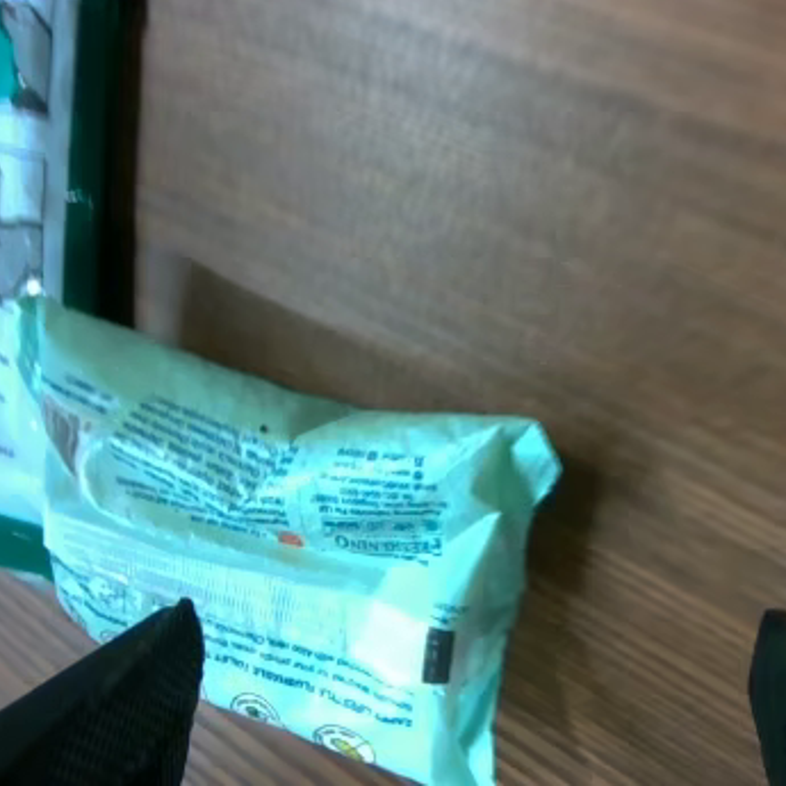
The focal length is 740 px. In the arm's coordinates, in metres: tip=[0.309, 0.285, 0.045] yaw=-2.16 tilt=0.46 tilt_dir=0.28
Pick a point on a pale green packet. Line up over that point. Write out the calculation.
Pale green packet: at (272, 502)
Going straight down, the gripper lands at: (576, 514)
Gap right in the image ≈ -0.049 m
Gap up in the image ≈ 0.005 m
Image right, in the arm's axes = (cos(yaw), sin(yaw)) = (cos(-2.16), sin(-2.16)) = (-0.556, -0.831)
Image up, in the arm's axes = (-sin(yaw), cos(yaw)) = (0.831, -0.556)
Move = gap right × image right + gap up × image up = -0.049 × (-0.556, -0.831) + 0.005 × (0.831, -0.556) = (0.031, 0.038) m
Goal = tip + move = (0.309, 0.285) + (0.031, 0.038) = (0.340, 0.323) m
Distance to move = √(0.031² + 0.038²) = 0.049 m
Lined up to begin with (within 0.02 m)? 0.049 ≥ 0.02, so no
